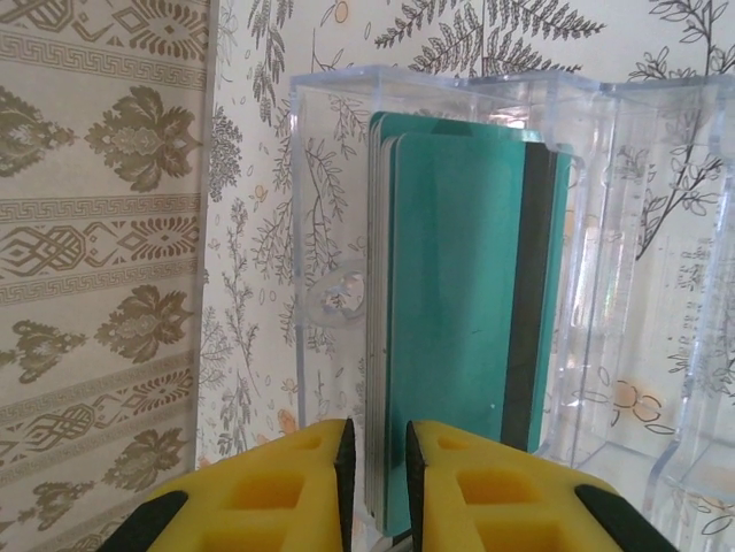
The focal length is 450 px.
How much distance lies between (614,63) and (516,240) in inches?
2.96

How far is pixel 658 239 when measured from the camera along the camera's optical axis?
139 millimetres

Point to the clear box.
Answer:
[327,230]

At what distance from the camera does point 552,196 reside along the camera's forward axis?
11.2 cm

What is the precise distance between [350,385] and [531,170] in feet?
0.55

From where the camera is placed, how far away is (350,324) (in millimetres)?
234

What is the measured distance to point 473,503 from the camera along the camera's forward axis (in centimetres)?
7.0

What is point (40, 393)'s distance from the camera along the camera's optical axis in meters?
0.31

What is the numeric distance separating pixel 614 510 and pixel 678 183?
0.11 meters

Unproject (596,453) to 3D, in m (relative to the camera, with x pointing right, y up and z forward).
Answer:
(0.083, -0.065, 0.163)

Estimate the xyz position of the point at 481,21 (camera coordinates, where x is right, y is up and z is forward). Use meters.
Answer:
(0.041, 0.094, 0.163)

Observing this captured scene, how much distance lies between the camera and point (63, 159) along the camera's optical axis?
0.27 metres

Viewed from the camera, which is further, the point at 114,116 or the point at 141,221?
the point at 141,221

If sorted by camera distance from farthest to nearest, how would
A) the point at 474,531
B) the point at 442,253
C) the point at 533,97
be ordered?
the point at 533,97 > the point at 442,253 > the point at 474,531

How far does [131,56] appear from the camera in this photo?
273mm

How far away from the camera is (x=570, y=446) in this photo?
6.63 inches

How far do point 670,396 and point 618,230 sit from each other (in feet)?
0.18
